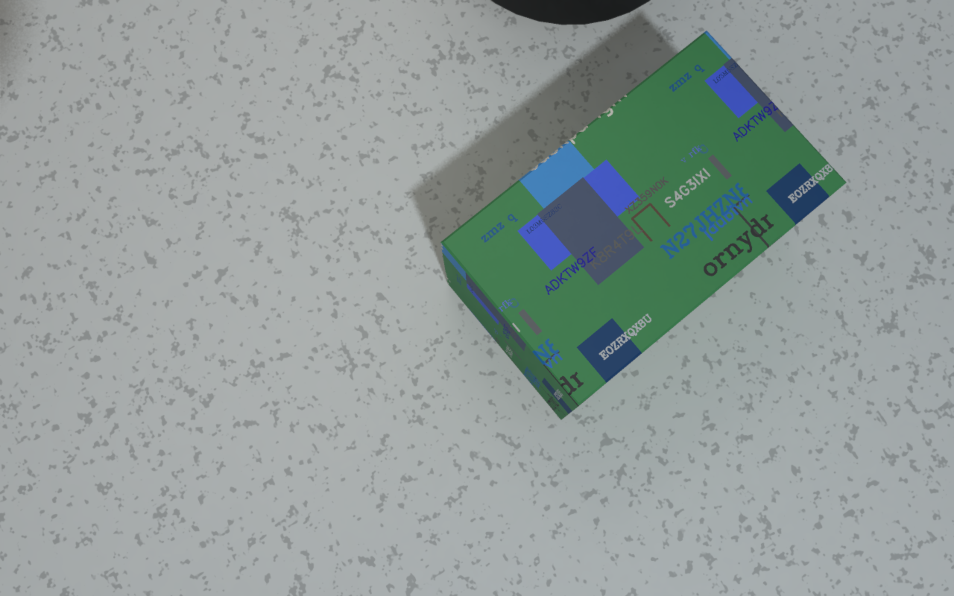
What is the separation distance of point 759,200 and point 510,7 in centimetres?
14.5

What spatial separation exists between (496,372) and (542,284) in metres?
0.077

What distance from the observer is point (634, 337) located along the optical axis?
333mm

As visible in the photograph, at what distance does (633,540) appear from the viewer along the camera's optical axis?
0.392m

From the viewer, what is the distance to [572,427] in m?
0.400

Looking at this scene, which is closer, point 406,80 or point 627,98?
point 627,98

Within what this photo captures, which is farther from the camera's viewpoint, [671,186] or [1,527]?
[1,527]

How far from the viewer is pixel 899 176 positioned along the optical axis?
0.417 meters

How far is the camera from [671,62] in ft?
1.146

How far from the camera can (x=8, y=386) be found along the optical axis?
40.3 centimetres

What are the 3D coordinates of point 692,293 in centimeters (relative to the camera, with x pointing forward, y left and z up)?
(33.5, -7.1, 0.2)

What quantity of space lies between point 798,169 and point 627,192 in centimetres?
5.8

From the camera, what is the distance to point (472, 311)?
401 mm

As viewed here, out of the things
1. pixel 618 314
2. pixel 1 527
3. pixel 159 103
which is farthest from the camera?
pixel 159 103

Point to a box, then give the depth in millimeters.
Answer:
(635,223), 339 millimeters

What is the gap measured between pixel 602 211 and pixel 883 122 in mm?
156

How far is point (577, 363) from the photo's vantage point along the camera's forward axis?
0.331 metres

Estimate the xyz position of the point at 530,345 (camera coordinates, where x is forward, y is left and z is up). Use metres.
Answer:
(0.332, -0.017, -0.015)
